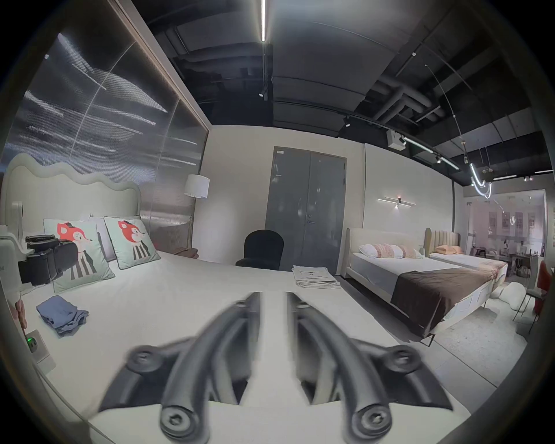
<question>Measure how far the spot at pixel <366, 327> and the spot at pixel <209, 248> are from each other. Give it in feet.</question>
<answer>9.1 feet</answer>
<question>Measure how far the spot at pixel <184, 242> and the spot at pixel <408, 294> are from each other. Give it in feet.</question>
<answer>10.5 feet</answer>
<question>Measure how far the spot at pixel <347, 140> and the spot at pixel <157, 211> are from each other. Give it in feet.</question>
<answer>11.8 feet</answer>
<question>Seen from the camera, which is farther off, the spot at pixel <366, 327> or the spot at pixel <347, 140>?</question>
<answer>The spot at pixel <347, 140></answer>
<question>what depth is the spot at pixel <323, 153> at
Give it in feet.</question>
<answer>9.6 feet</answer>
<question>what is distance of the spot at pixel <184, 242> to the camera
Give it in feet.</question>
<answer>8.3 feet</answer>
